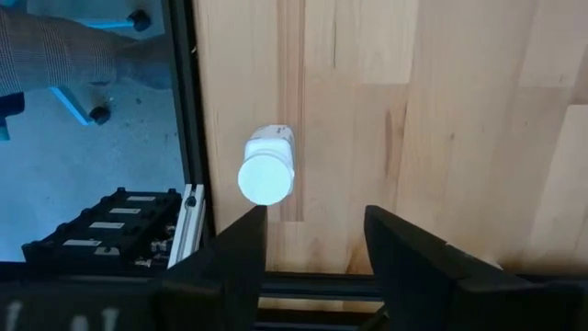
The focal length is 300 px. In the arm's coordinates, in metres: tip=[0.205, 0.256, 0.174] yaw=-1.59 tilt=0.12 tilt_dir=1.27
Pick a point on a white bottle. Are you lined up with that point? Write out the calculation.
White bottle: at (266, 171)
Where the gripper would land: (328, 122)
Offset right in the picture ~ -0.043 m
Offset up in the picture ~ -0.021 m
Picture right, in the arm's axes = (cos(yaw), sin(yaw)) = (cos(-1.59), sin(-1.59)) = (-0.019, -1.000)
Picture up, in the arm's axes = (-sin(yaw), cos(yaw)) = (1.000, -0.019)
Move = offset right * picture right + offset up * picture up = -0.043 * (-0.019, -1.000) + (-0.021) * (1.000, -0.019) = (-0.020, 0.043) m
Target = tip + move = (0.205, 0.256) + (-0.020, 0.043) = (0.185, 0.299) m
Length of the move = sqrt((-0.020)**2 + 0.043**2) = 0.047 m
Lined up (within 0.02 m)? 0.047 >= 0.02, so no
